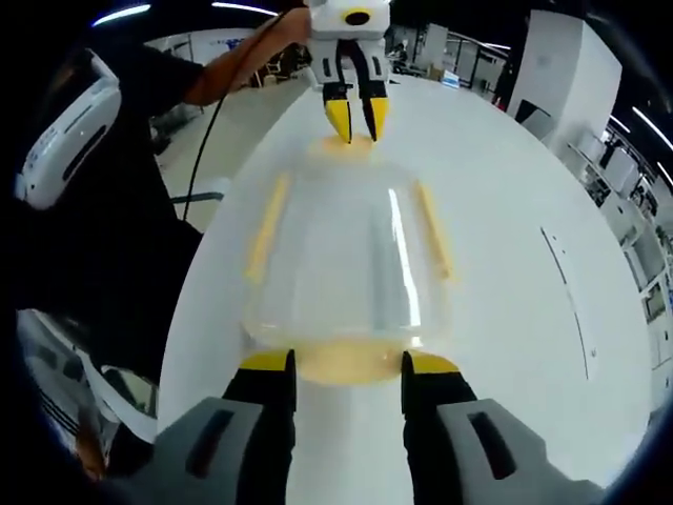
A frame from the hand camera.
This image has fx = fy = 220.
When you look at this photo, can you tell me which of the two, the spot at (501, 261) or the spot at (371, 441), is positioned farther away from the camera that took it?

That's the spot at (501, 261).

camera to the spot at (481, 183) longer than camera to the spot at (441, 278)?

Yes

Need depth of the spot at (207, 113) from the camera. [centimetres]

The spot at (207, 113) sits about 302.4 cm away.

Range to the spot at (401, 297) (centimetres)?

22.2 cm or so.

